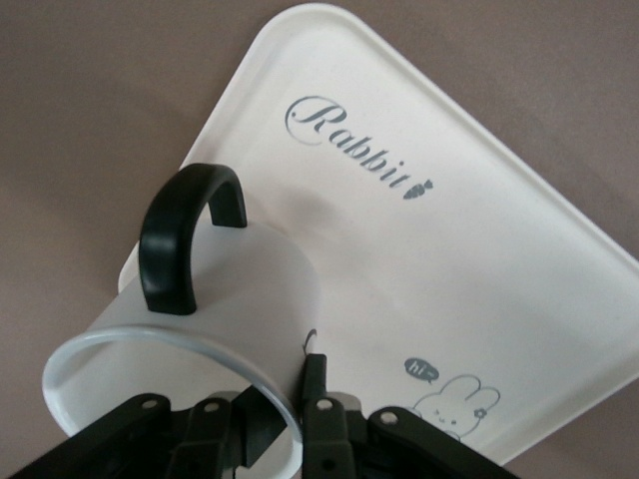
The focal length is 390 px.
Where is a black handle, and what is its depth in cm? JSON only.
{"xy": [185, 235], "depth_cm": 11.5}
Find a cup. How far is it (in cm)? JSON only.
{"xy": [205, 330], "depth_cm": 11.9}
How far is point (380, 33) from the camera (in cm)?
18.5
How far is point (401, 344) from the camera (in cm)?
26.1
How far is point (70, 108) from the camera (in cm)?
20.6
